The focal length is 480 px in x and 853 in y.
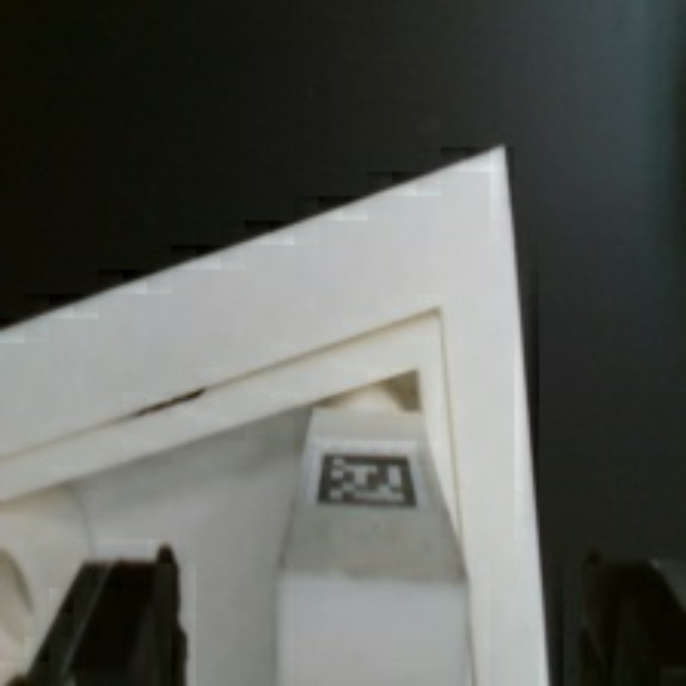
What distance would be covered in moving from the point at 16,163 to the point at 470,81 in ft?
0.48

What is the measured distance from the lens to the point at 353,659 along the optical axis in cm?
7.3

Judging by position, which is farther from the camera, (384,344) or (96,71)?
(96,71)

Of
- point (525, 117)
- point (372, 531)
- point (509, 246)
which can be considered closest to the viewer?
point (372, 531)

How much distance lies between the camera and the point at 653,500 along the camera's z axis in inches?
6.27

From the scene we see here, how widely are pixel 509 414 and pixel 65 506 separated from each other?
0.14m

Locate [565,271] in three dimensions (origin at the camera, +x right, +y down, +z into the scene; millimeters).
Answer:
(69, -12, 154)

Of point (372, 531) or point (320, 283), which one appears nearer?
point (372, 531)

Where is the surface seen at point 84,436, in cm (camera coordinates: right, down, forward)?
(-7.3, 1.5, 13.5)

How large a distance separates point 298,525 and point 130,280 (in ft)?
0.34

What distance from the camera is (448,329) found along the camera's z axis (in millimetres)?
128

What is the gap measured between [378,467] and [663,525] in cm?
11.4

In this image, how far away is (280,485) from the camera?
0.531ft

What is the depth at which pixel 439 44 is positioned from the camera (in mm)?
150

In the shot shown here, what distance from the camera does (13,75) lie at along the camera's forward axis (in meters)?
0.15

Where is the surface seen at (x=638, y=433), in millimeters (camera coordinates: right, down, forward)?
(94, 18, 158)

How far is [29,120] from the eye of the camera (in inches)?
6.16

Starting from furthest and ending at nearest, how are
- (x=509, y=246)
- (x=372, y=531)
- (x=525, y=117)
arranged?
(x=525, y=117)
(x=509, y=246)
(x=372, y=531)

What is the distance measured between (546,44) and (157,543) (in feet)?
0.51

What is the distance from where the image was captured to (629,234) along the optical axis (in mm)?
152

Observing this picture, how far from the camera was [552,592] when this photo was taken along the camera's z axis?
0.16 m

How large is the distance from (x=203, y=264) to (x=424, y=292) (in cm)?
5.8

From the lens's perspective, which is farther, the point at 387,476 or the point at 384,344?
the point at 384,344
